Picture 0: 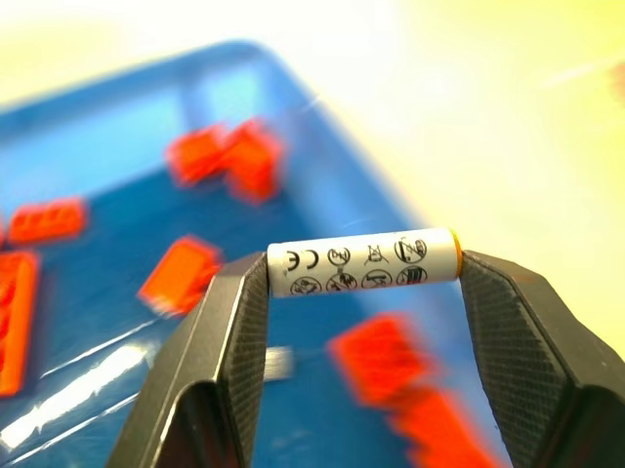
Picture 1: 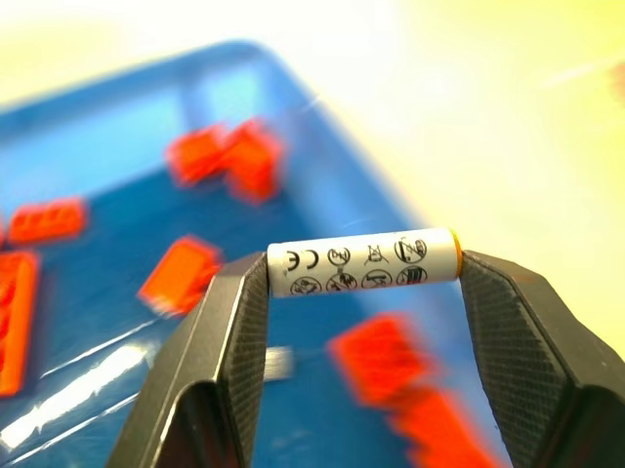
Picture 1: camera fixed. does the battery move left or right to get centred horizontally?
Left.
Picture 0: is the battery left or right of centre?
Right.
